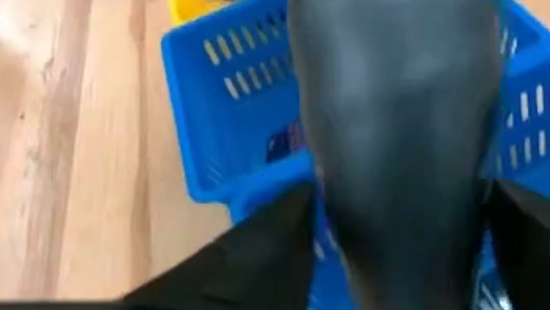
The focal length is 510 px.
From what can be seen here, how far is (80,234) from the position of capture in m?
0.28

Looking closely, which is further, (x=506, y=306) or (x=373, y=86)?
(x=506, y=306)

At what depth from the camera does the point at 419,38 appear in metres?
0.07

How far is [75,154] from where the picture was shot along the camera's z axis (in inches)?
12.69

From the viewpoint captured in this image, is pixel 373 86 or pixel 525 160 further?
pixel 525 160

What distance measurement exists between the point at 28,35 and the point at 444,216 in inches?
17.04

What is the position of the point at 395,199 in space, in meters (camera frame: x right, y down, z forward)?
(0.020, 0.007, 0.083)

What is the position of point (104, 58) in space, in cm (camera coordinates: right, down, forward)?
(-12.0, -7.0, 37.8)

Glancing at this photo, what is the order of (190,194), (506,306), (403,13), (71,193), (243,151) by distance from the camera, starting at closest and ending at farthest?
(403,13) < (506,306) < (190,194) < (243,151) < (71,193)

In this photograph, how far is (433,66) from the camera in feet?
0.24

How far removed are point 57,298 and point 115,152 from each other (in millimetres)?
86

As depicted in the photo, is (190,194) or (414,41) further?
(190,194)

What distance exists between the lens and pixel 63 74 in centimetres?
38.3

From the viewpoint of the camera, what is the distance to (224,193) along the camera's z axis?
19.0cm

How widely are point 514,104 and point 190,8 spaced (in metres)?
0.19

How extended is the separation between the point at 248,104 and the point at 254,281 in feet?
0.76

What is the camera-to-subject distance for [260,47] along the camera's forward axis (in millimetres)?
277

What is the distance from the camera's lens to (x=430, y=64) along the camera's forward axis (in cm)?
7.3

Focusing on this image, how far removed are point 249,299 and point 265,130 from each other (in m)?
0.22

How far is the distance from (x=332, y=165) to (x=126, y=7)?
373 mm

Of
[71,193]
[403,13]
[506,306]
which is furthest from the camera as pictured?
[71,193]

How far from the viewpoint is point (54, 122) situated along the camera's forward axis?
35.0 cm

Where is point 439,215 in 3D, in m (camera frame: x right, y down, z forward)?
(0.028, 0.010, 0.084)
